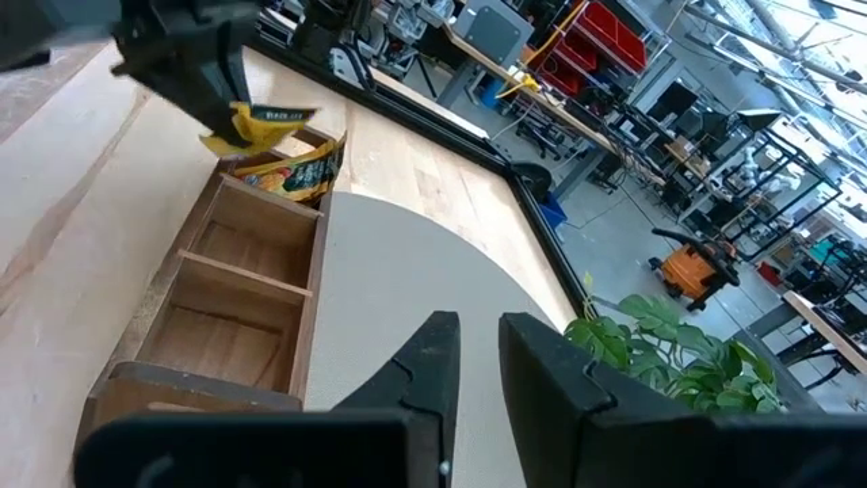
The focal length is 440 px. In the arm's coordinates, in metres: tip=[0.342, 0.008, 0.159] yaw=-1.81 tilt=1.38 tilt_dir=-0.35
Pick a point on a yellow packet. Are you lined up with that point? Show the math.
Yellow packet: at (266, 122)
Going straight down, the gripper lands: below the image
Offset right in the image: about -0.099 m
Offset up in the image: about 0.199 m
Image right, in the arm's axes = (cos(yaw), sin(yaw)) = (cos(-1.81), sin(-1.81)) = (-0.237, -0.972)
Image up, in the arm's axes = (-sin(yaw), cos(yaw)) = (0.972, -0.237)
Move = offset right * image right + offset up * image up = -0.099 * (-0.237, -0.972) + 0.199 * (0.972, -0.237) = (0.217, 0.049) m
Target = tip + move = (0.342, 0.008) + (0.217, 0.049) = (0.559, 0.057) m
Length of the move = sqrt(0.217^2 + 0.049^2) = 0.222 m
Lined up (within 0.02 m)? 0.222 >= 0.02, so no
